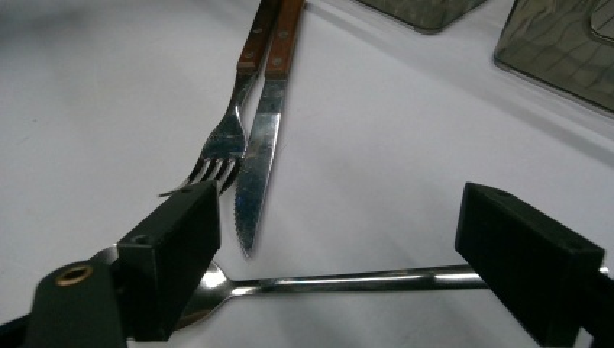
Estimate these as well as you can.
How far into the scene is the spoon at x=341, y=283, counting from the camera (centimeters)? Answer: 11.7
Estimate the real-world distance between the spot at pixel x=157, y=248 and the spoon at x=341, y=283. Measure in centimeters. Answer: 7.4
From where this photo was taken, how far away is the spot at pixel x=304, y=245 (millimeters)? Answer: 127
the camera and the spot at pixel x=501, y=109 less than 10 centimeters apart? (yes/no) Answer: No
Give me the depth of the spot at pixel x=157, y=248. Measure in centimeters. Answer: 6.2
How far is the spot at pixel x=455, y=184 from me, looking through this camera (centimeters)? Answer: 13.7
